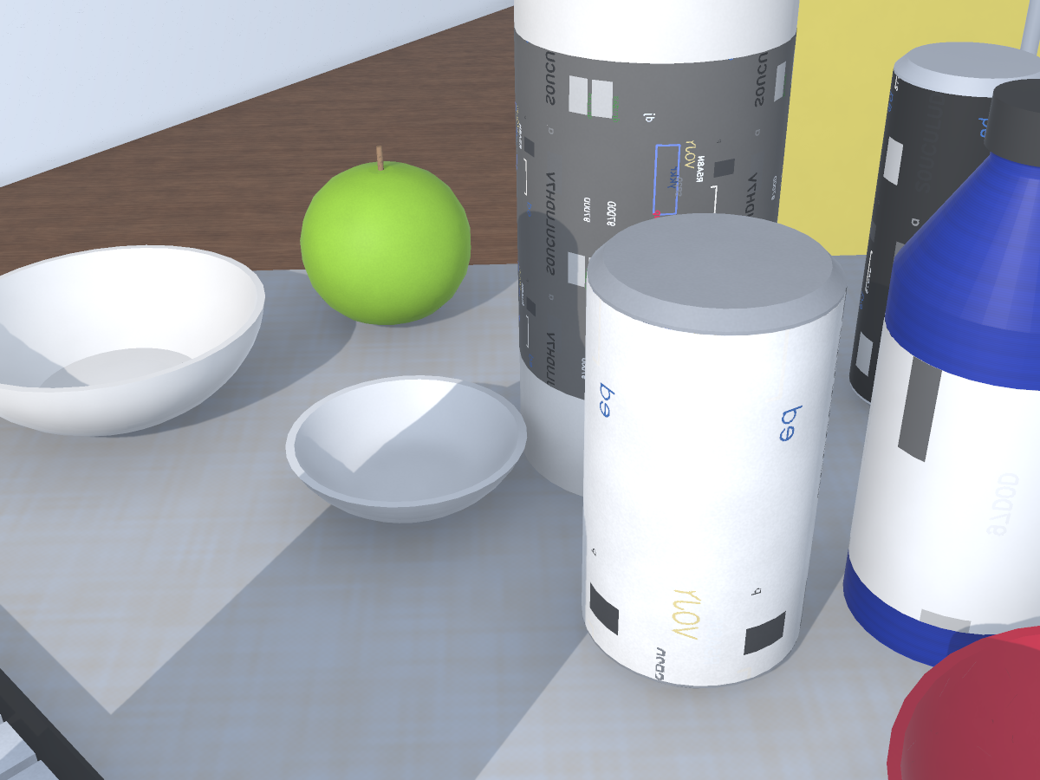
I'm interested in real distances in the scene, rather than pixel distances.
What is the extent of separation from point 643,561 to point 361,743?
0.092 meters

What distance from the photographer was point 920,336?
0.316 metres

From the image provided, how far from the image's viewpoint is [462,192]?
8.917 feet

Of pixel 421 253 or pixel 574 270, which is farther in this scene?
pixel 421 253

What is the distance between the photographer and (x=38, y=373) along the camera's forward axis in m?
0.498

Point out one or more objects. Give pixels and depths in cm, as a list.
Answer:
- can [705, 442]: 30.2 cm

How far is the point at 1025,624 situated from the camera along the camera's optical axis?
13.58 inches

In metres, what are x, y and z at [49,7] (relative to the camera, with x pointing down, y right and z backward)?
(-0.867, -1.065, -2.759)

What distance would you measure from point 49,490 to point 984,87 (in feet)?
1.149

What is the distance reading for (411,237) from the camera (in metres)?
0.502

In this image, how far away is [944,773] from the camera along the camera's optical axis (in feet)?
0.965

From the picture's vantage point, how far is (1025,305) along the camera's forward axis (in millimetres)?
297

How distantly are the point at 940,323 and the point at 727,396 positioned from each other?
0.201 feet

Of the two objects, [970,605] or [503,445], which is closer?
[970,605]

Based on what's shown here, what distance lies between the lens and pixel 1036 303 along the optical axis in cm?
29.6

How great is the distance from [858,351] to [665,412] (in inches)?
7.82

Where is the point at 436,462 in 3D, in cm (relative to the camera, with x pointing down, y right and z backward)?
(2.6, -3.0, -44.3)

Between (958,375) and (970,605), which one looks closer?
(958,375)
